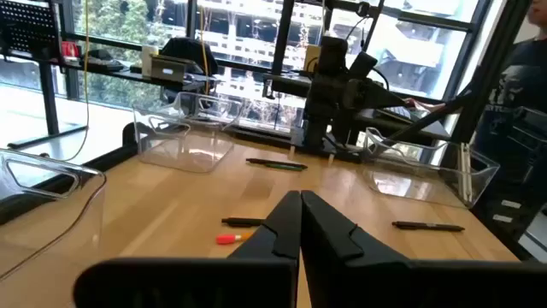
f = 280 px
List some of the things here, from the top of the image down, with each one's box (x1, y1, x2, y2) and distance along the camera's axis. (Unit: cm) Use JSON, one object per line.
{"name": "black office chair", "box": [160, 38, 218, 104], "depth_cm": 226.5}
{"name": "clear plastic bin", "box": [133, 92, 243, 173], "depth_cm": 56.0}
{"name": "clear plastic bin", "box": [362, 128, 499, 209], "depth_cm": 66.3}
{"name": "black pen", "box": [221, 217, 263, 228], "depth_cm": 42.8}
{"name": "black pen", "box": [392, 222, 465, 232], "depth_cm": 50.8}
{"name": "orange marker", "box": [216, 233, 252, 245], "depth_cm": 38.8}

